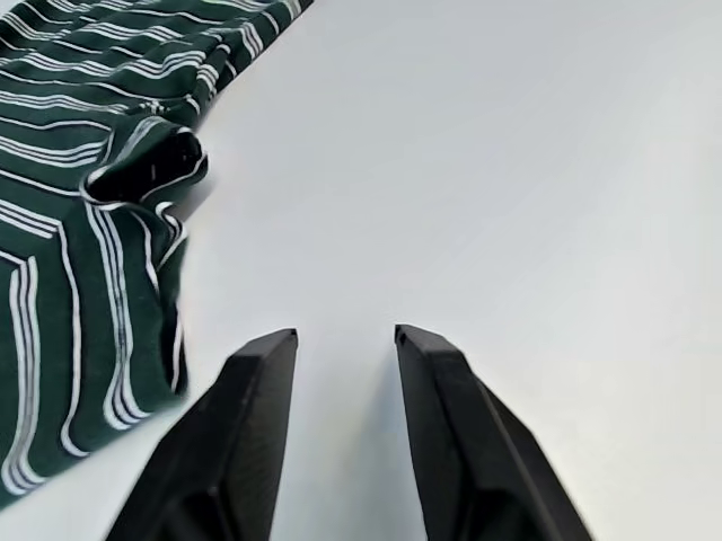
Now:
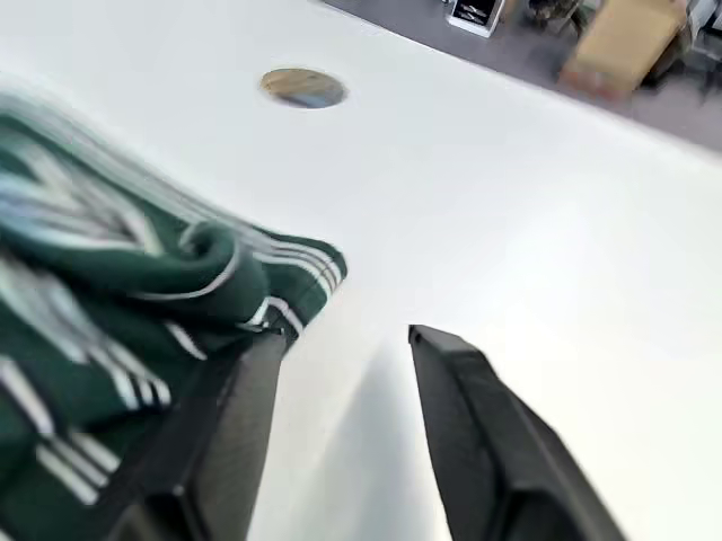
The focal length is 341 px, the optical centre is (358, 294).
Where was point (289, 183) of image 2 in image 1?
out of view
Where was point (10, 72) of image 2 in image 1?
out of view
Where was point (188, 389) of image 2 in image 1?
on the gripper
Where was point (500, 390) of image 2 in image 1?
on the gripper
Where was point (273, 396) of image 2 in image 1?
on the gripper
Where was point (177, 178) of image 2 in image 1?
out of view
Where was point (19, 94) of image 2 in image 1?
out of view
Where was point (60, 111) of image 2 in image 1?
out of view
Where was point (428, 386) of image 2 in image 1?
on the gripper
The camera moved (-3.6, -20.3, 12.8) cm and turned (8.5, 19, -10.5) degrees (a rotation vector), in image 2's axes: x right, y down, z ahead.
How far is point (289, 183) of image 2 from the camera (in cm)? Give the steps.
In image 1: out of view, so can't triangulate
Depth by eye ≈ 16.3 cm
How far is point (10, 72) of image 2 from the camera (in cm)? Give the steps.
In image 1: out of view, so can't triangulate
Depth by eye ≈ 18.0 cm
